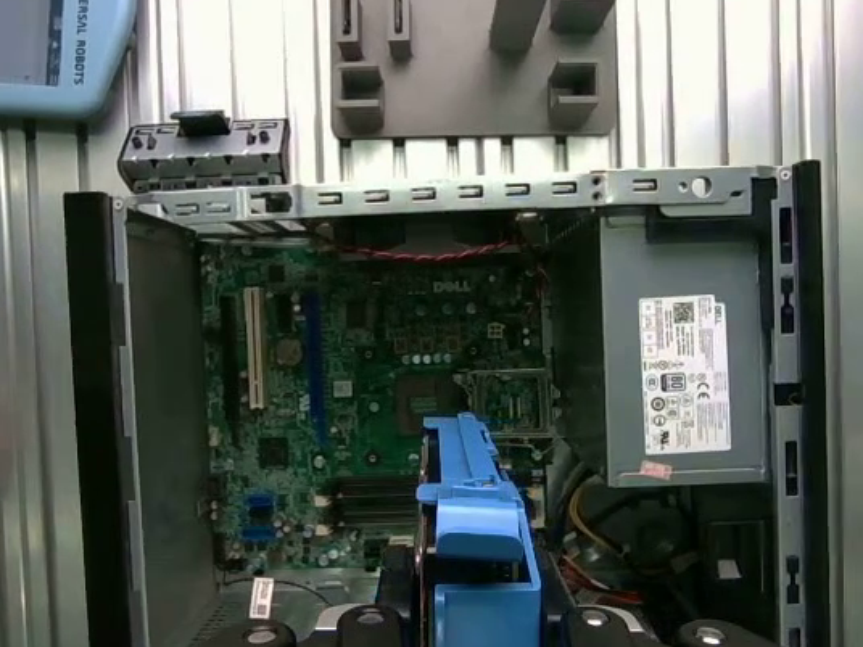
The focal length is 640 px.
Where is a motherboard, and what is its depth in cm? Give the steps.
Location: (337, 348)
Edge pixels: (208, 407), (553, 398)
Size in the image = sqrt((553 - 208)^2 + (407 - 398)^2) = 345 px
True size: about 24.6 cm
Depth = focal length * true size / size in the image = 640 * 24.6 / 345 = 45.6 cm
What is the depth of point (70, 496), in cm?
48.4
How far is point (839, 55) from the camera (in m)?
0.47
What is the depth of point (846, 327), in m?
0.47
